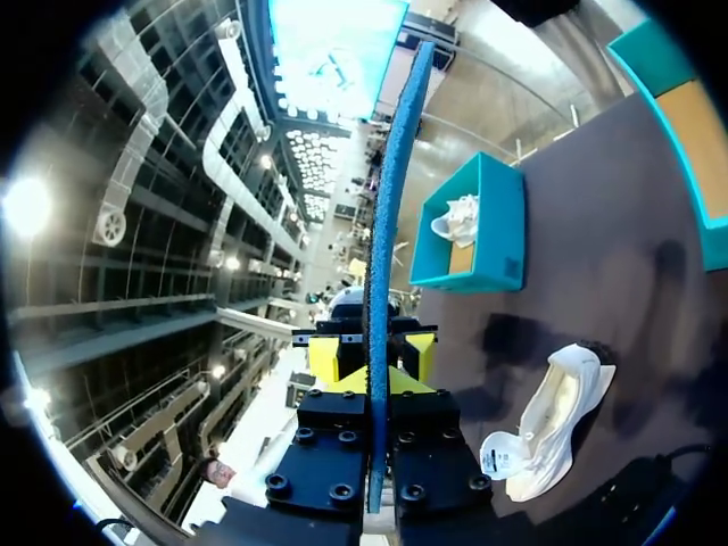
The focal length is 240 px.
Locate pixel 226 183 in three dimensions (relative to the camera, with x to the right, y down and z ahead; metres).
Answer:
(-3.476, -2.182, 4.314)

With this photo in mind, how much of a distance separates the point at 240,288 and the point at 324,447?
7681 millimetres

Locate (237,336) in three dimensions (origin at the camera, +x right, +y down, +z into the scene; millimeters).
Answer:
(-4295, 1693, 6150)

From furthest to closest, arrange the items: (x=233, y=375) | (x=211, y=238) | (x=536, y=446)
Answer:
1. (x=233, y=375)
2. (x=211, y=238)
3. (x=536, y=446)

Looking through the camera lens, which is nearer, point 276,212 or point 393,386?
point 393,386

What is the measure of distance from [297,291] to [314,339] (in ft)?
24.12

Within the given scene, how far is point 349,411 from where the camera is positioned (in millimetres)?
72

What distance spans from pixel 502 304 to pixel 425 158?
4.21 meters

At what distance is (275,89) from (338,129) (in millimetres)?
2422

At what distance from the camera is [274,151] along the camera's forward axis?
6174mm

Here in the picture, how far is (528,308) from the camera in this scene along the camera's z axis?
42.7cm

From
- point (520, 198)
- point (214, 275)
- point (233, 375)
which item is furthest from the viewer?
point (233, 375)

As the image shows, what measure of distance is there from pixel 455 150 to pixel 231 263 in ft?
19.42

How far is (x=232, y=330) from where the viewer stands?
596.8 cm

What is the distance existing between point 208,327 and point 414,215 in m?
5.74

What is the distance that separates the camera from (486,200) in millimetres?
449

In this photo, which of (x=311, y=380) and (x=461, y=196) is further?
(x=311, y=380)

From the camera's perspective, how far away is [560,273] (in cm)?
35.8

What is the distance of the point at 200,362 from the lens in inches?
183.15

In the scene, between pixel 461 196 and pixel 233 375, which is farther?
pixel 233 375

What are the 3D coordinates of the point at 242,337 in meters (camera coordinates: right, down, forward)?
(-4.213, 1.764, 6.353)

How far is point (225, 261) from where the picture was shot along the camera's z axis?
18.198 feet

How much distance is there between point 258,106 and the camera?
440.6 cm
